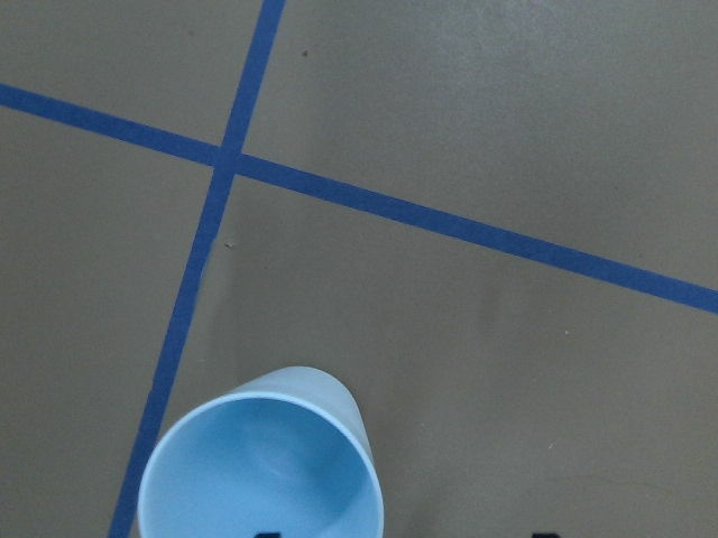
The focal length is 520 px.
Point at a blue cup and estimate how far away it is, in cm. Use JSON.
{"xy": [270, 458], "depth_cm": 24.3}
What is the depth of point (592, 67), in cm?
23.2
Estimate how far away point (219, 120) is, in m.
0.239
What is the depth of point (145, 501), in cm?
16.1
